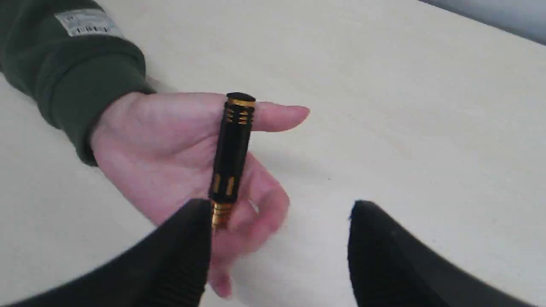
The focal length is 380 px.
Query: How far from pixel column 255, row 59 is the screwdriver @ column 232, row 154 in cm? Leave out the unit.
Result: 20.3
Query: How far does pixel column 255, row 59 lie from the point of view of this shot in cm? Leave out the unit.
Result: 38.6
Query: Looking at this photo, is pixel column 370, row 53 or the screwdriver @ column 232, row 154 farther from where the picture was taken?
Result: pixel column 370, row 53
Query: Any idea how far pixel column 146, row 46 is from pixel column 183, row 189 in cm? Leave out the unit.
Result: 22.7
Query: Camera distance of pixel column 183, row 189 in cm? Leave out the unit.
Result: 22.4
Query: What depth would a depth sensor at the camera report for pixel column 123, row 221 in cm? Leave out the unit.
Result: 33.3
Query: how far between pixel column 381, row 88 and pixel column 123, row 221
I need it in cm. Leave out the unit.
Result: 26.7
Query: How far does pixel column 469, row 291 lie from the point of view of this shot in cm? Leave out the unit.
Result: 6.9
